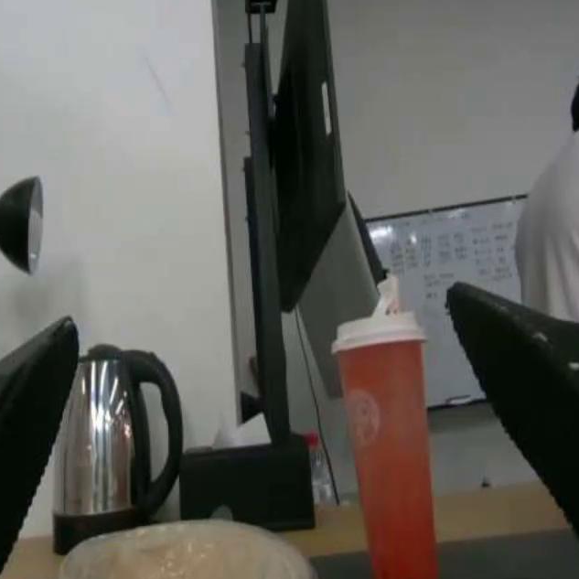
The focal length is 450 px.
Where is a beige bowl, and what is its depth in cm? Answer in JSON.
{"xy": [187, 562], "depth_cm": 37.1}
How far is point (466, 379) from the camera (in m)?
2.564
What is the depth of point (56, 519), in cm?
68.1
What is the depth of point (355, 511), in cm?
73.4
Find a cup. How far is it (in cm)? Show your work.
Location: (387, 462)
Opposite edges: (352, 441), (427, 428)
Apparent span = sqrt((427 - 352)^2 + (441 - 428)^2) = 76 px
Real span: about 6.7 cm
Distance from the camera = focal length * real span / apparent span = 450 * 6.7 / 76 = 39.7 cm
